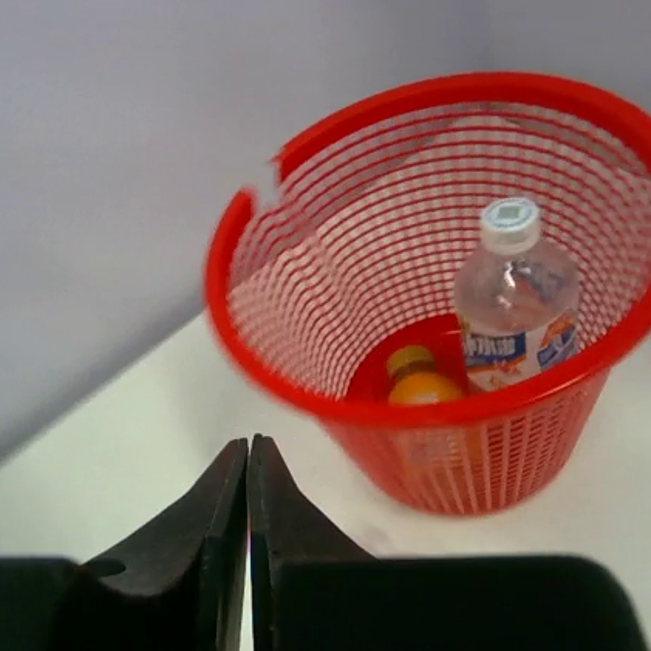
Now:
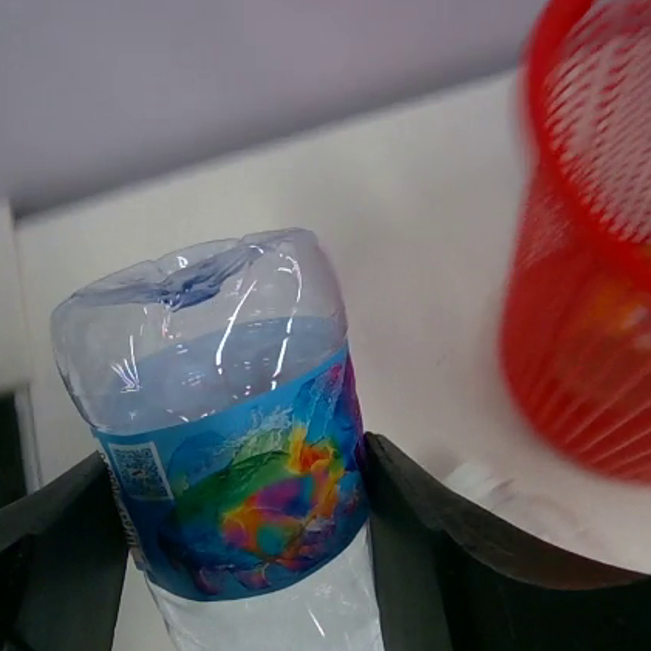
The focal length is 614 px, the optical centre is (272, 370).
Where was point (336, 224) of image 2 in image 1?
[219, 390]
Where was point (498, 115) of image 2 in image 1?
hidden
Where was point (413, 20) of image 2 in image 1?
hidden
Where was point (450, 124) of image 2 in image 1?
hidden
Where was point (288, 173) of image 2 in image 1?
[175, 363]
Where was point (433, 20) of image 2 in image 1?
hidden
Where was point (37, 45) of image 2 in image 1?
out of view
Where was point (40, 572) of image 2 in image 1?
on the gripper
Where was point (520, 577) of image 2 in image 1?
on the gripper
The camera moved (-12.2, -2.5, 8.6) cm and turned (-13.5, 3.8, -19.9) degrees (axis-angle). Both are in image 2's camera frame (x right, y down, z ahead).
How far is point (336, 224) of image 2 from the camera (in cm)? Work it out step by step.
Match in image 1: (219, 390)
Lens distortion: small
With the camera's turn undone = (219, 390) rotated by (13.5, -3.8, 19.9) degrees = (198, 219)
Shift in x = 198 - 336 = -138 px
Pixels from centre = 198 - 272 = -74 px
Depth = (focal length * move right - pixels from centre * move ahead) / shift = (614 * (-12.2) - (-74) * 8.6) / (-138) = (-7490.8 - (-636.4)) / (-138) = -6854.4 / (-138) = 49.7 cm
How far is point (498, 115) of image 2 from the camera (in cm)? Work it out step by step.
Match in image 1: hidden, so can't triangulate
Depth ≈ 53.3 cm
